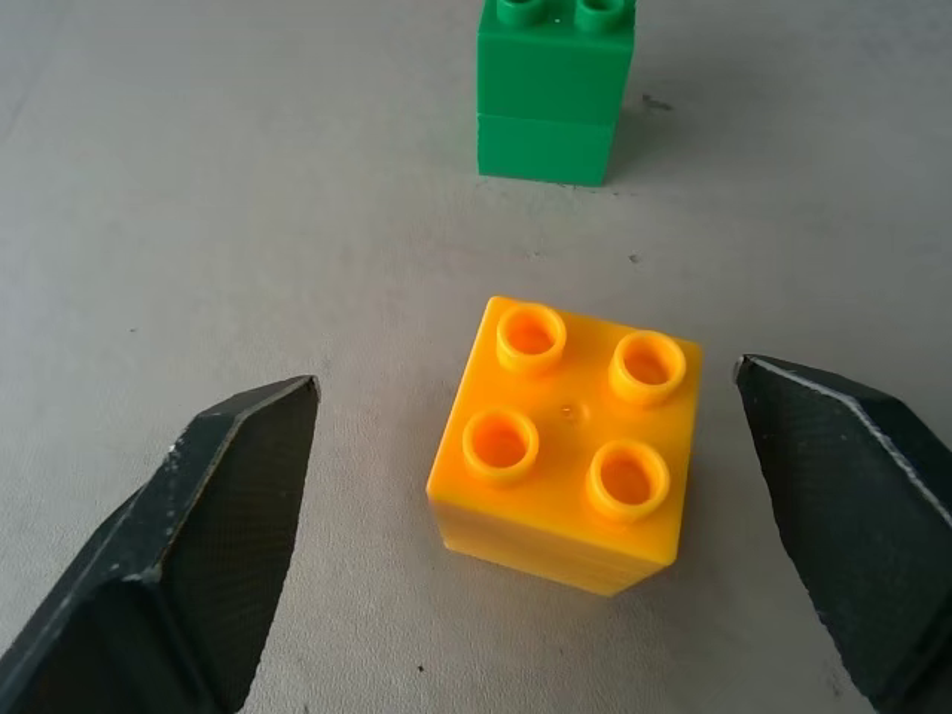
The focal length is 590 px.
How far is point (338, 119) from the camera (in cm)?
16.3
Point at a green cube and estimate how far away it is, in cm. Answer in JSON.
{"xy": [552, 88], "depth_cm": 13.1}
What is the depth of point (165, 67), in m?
0.173
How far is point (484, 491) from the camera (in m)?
0.083
